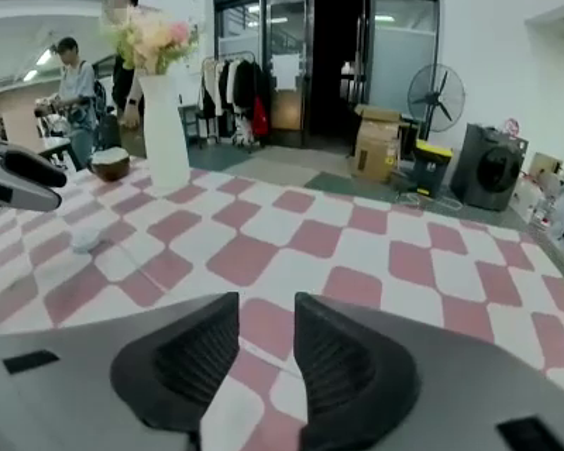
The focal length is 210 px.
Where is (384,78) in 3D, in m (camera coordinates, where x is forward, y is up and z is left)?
(2.357, 1.959, -1.440)

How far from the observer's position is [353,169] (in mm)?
2463

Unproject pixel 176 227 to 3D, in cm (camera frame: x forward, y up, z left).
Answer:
(32.2, -0.7, 16.8)

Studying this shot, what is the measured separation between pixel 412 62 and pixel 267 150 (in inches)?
98.09

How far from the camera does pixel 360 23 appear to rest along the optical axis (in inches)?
81.05

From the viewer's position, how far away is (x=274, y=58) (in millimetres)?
2664

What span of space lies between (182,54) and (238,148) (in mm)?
3256

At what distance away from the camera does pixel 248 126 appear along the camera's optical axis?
9.757 feet

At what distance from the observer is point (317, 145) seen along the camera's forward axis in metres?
3.332

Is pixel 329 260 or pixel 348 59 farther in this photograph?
pixel 348 59

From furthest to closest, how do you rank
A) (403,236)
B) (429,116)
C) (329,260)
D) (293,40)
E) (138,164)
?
1. (293,40)
2. (429,116)
3. (138,164)
4. (403,236)
5. (329,260)

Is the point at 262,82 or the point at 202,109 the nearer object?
the point at 262,82

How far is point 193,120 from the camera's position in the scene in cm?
341.7

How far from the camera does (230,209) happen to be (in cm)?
37.6

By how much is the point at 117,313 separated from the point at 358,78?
3.396 meters

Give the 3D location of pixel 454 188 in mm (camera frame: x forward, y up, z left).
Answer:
(2181, 382, -2092)

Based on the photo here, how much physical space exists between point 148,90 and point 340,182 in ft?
7.263

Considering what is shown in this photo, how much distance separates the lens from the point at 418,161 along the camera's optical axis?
1963 mm

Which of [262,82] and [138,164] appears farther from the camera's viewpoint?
[262,82]

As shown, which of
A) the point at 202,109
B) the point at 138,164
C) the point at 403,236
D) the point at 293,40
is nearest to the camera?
the point at 403,236

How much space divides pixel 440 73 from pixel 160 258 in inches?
126.94

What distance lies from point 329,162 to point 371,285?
9.157 ft

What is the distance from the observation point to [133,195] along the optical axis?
0.399 m
